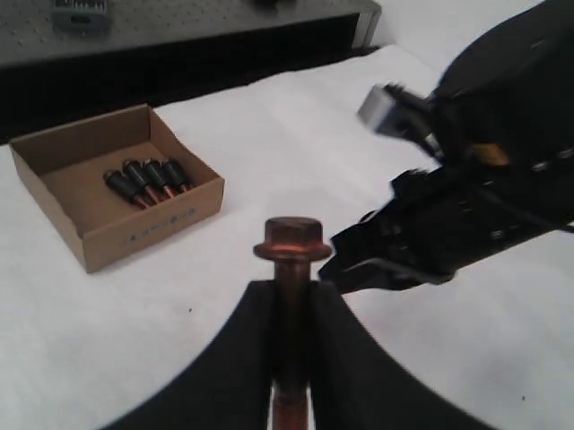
Input: Is the bolt seen at column 287, row 246 nearer to the point the photo was taken from than the spot at pixel column 249, row 150? Return a boolean.
Output: True
Input: From the spot at pixel column 1, row 90, how far is the bolt seen at column 287, row 246?
Output: 524 mm
Input: is the spot at pixel column 526, row 184 further away than 370 mm from cam
Return a boolean.
Output: False
Input: The spot at pixel column 525, row 400: more than 200 mm from the lens or not? Return a boolean.
Output: True
